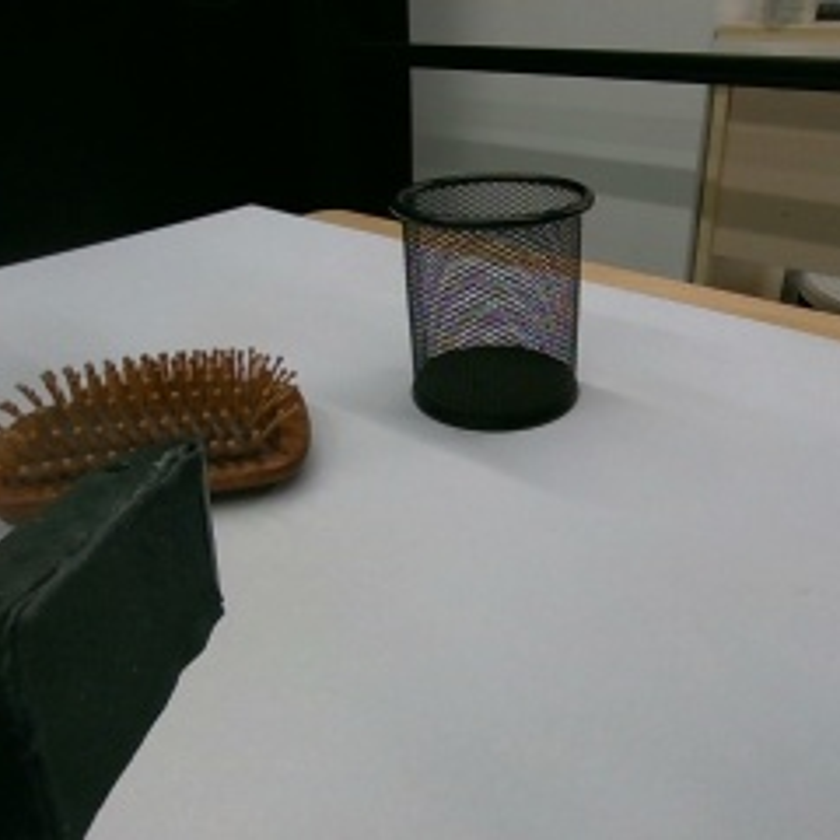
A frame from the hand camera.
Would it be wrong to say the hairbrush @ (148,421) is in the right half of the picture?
yes
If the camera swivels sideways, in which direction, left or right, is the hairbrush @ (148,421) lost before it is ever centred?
right
